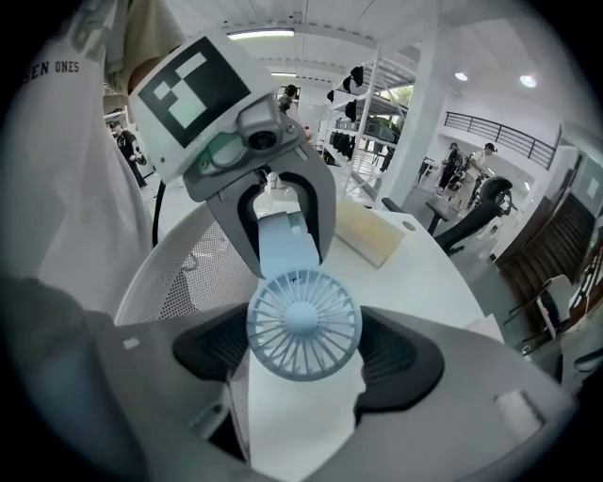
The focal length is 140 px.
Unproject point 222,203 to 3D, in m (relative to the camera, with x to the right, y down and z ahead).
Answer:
(-0.067, -0.026, 0.104)

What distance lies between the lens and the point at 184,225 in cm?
16.3

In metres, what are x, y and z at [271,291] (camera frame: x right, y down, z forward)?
(-0.021, 0.035, 0.085)

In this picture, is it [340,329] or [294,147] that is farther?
[294,147]

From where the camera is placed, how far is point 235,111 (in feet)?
0.20

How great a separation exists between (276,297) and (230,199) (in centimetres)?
8.3

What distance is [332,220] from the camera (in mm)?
124

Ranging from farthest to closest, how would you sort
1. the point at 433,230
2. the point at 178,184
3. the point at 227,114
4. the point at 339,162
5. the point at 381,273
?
the point at 178,184 → the point at 339,162 → the point at 433,230 → the point at 381,273 → the point at 227,114

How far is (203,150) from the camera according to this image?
7.8 cm

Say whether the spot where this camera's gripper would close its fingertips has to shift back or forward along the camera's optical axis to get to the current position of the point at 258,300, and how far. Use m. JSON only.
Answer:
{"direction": "back", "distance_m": 0.026}

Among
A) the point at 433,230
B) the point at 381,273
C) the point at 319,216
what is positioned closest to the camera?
the point at 319,216

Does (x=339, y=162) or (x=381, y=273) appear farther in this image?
(x=339, y=162)

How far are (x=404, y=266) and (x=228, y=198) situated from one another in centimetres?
40.5

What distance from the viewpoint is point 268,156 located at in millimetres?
95

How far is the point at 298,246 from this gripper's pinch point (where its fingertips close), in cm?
4.6

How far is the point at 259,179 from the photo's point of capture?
10.5 cm

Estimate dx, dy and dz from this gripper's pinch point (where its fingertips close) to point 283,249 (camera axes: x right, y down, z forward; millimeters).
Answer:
(-11, -42, 9)

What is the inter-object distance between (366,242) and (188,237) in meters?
0.34

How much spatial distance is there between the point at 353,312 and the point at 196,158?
0.15m

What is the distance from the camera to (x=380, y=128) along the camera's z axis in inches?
45.85

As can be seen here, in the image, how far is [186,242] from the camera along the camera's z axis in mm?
161

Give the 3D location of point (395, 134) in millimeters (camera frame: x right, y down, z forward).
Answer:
(971, -1104, 1177)

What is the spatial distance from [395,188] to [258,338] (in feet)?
5.74

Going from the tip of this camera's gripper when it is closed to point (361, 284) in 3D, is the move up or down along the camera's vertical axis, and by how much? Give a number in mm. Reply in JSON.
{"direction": "down", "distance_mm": 49}

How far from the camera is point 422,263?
0.34 metres

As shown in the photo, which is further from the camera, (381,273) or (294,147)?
(381,273)

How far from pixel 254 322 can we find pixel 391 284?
31.2 cm
